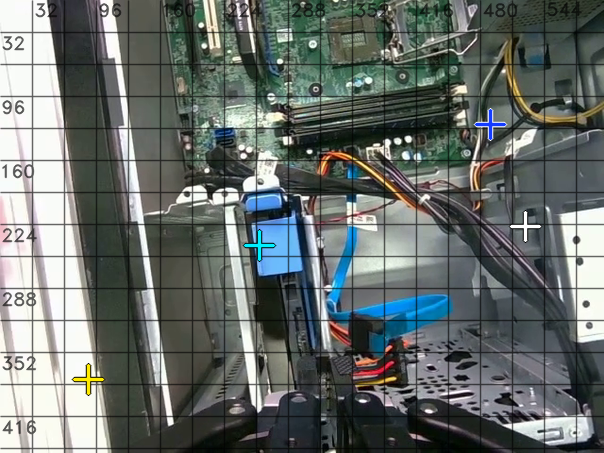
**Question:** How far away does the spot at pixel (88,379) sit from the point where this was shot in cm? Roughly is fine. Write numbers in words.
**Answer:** Thirty-four centimetres.

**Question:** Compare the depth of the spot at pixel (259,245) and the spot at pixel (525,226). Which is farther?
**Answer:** The spot at pixel (525,226).

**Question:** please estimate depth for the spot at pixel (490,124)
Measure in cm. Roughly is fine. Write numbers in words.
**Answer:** Thirty-two centimetres.

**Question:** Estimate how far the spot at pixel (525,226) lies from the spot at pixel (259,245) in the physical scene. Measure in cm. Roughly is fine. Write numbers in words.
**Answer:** Twenty-five centimetres.

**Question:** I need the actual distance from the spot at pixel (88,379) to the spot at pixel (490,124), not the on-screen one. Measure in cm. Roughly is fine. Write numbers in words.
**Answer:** Forty-three centimetres.

